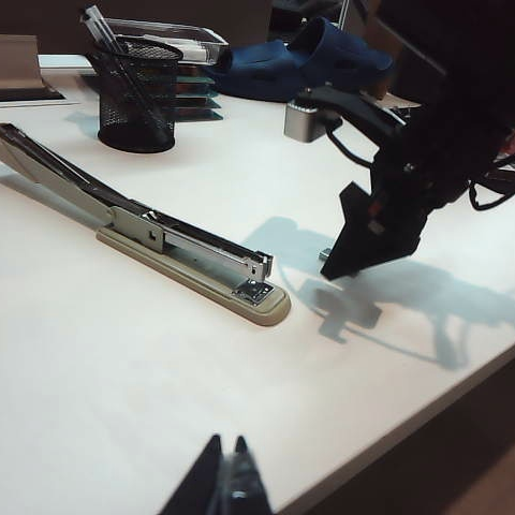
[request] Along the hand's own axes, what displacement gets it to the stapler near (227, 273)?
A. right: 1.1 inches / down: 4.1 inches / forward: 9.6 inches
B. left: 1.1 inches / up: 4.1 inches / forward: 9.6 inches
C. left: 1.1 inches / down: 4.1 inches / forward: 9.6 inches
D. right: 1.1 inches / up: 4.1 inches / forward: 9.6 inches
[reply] C
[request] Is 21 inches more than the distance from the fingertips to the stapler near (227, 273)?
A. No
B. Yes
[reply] B
